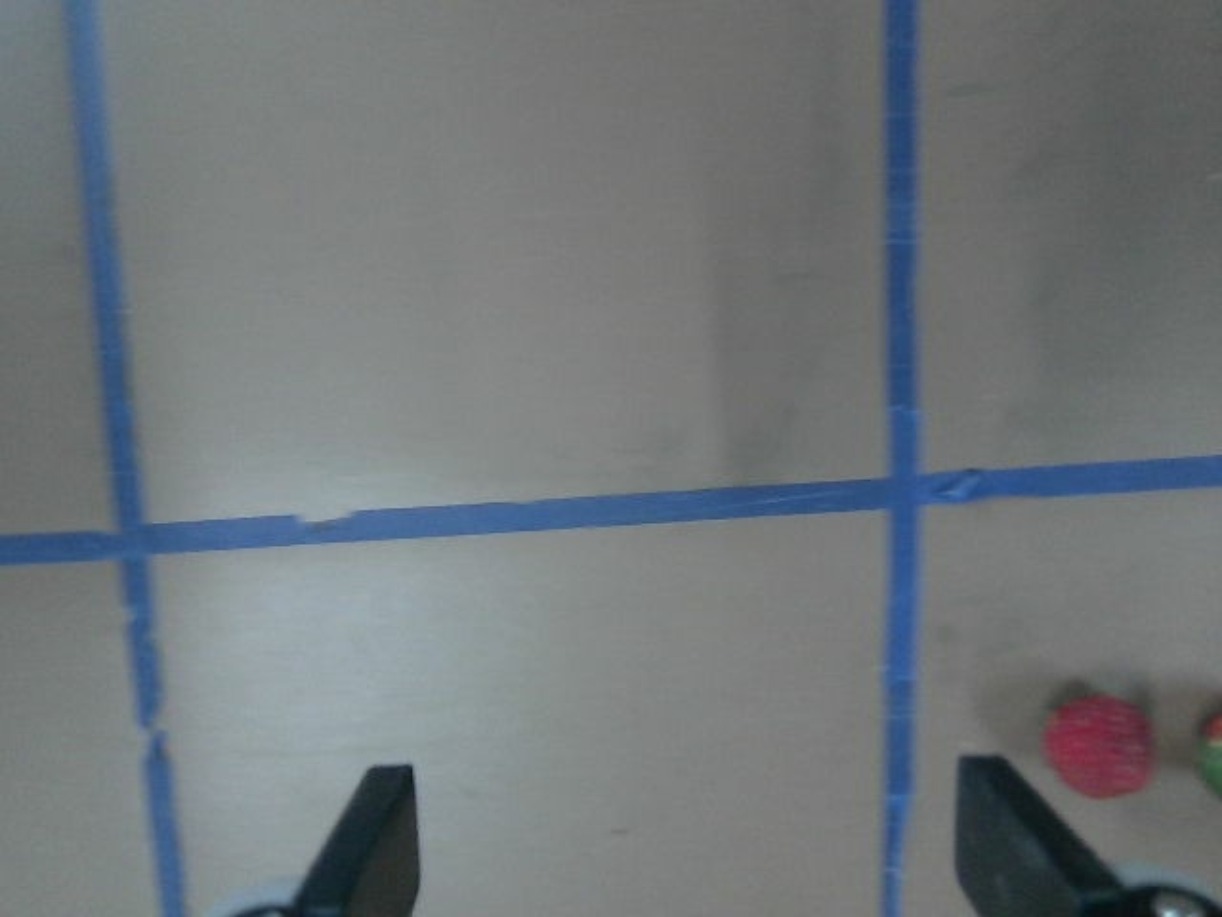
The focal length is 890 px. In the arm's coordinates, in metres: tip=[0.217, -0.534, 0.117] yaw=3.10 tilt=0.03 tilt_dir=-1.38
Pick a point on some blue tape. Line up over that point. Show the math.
Blue tape: at (111, 362)
Where the gripper would land: (659, 616)
Error right in the picture ~ -0.167 m
Error up in the picture ~ 0.083 m
Picture right, in the arm's axes = (cos(yaw), sin(yaw)) = (cos(3.10), sin(3.10)) = (-0.999, 0.042)
Picture up, in the arm's axes = (-sin(yaw), cos(yaw)) = (-0.042, -0.999)
Move = error right * picture right + error up * picture up = -0.167 * (-0.999, 0.042) + 0.083 * (-0.042, -0.999) = (0.163, -0.090) m
New position = tip + move = (0.217, -0.534) + (0.163, -0.090) = (0.380, -0.624) m
Distance to move = sqrt(0.163**2 + (-0.090)**2) = 0.186 m
Lined up to begin with (within 0.02 m)? 0.186 >= 0.02, so no
